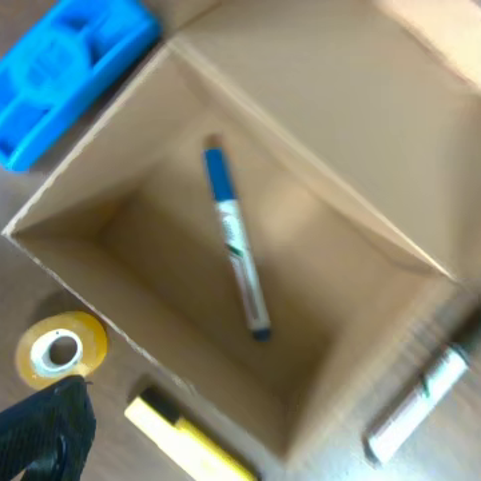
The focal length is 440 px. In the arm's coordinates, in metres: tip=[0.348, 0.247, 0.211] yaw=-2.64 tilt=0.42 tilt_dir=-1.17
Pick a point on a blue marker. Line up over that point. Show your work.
Blue marker: at (217, 162)
Where the gripper would land: (291, 282)
Error right in the picture ~ -0.054 m
Error up in the picture ~ 0.087 m
Picture right, in the arm's axes = (cos(yaw), sin(yaw)) = (cos(-2.64), sin(-2.64)) = (-0.877, -0.481)
Picture up, in the arm's axes = (-sin(yaw), cos(yaw)) = (0.481, -0.877)
Move = error right * picture right + error up * picture up = -0.054 * (-0.877, -0.481) + 0.087 * (0.481, -0.877) = (0.089, -0.050) m
New position = tip + move = (0.348, 0.247) + (0.089, -0.050) = (0.437, 0.197) m
Distance to move = sqrt(0.089**2 + (-0.050)**2) = 0.102 m
Lined up already (within 0.02 m)? 0.102 >= 0.02, so no
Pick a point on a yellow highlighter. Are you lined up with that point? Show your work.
Yellow highlighter: at (183, 442)
Where the gripper would land: (291, 282)
Error right in the picture ~ -0.077 m
Error up in the picture ~ -0.115 m
Picture right, in the arm's axes = (cos(yaw), sin(yaw)) = (cos(-2.64), sin(-2.64)) = (-0.877, -0.481)
Picture up, in the arm's axes = (-sin(yaw), cos(yaw)) = (0.481, -0.877)
Move = error right * picture right + error up * picture up = -0.077 * (-0.877, -0.481) + (-0.115) * (0.481, -0.877) = (0.012, 0.138) m
New position = tip + move = (0.348, 0.247) + (0.012, 0.138) = (0.360, 0.385) m
Distance to move = sqrt(0.012**2 + 0.138**2) = 0.139 m
Lined up (within 0.02 m)? 0.139 >= 0.02, so no
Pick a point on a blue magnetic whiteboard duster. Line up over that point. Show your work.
Blue magnetic whiteboard duster: at (91, 35)
Where the gripper would land: (291, 282)
Error right in the picture ~ -0.138 m
Error up in the picture ~ 0.172 m
Picture right, in the arm's axes = (cos(yaw), sin(yaw)) = (cos(-2.64), sin(-2.64)) = (-0.877, -0.481)
Picture up, in the arm's axes = (-sin(yaw), cos(yaw)) = (0.481, -0.877)
Move = error right * picture right + error up * picture up = -0.138 * (-0.877, -0.481) + 0.172 * (0.481, -0.877) = (0.204, -0.084) m
New position = tip + move = (0.348, 0.247) + (0.204, -0.084) = (0.552, 0.163) m
Distance to move = sqrt(0.204**2 + (-0.084)**2) = 0.221 m
Lined up already (within 0.02 m)? 0.221 >= 0.02, so no
